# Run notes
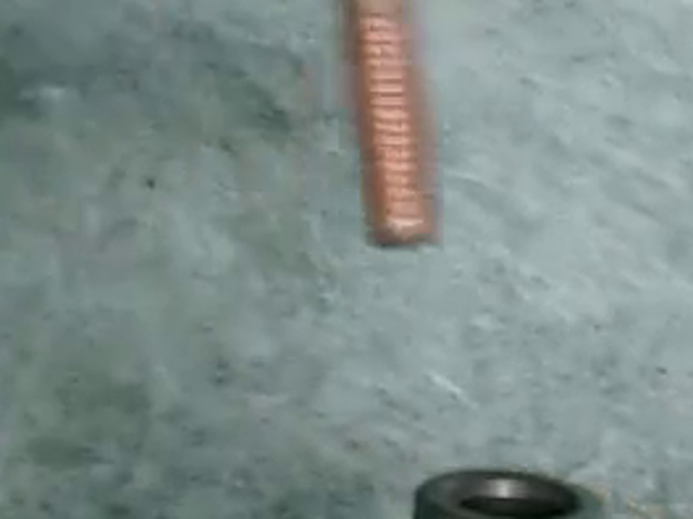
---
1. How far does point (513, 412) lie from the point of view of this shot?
9.6 inches from the camera.
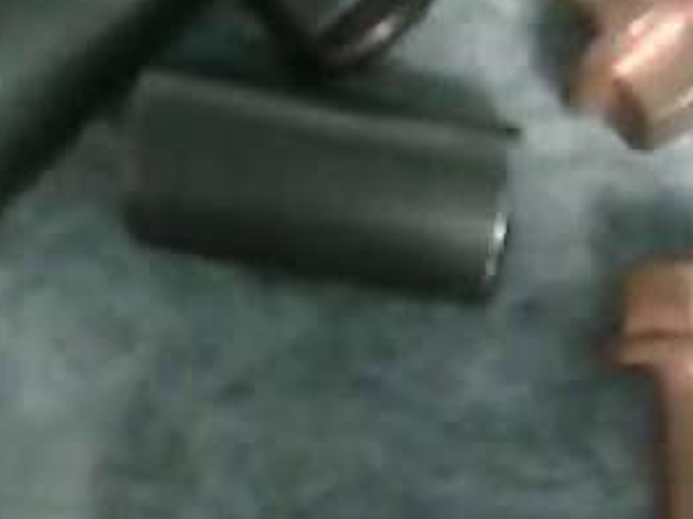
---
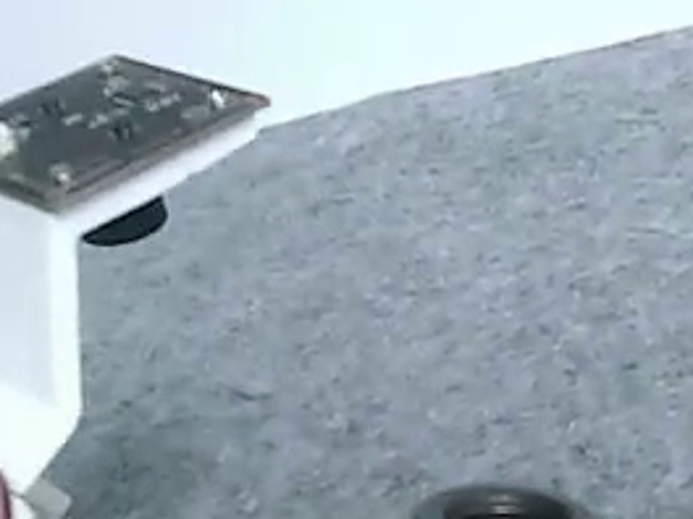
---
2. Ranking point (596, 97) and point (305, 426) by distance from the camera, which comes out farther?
I'd go with point (596, 97).
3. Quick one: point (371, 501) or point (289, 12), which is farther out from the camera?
The more distant is point (289, 12).
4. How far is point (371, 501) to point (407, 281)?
3.6 inches or so.
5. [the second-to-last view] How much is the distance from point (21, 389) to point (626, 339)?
Straight line: 2.3 inches.
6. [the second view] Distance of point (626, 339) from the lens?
Estimated at 4.4 inches.
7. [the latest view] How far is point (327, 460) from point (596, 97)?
Around 6.9 inches, point to point.
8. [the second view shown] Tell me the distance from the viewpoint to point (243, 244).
4.4 inches.
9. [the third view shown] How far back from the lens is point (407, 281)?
Depth: 14.2 inches.
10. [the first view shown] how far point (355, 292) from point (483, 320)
~1.1 inches
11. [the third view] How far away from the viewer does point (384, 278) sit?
About 14.4 inches from the camera.
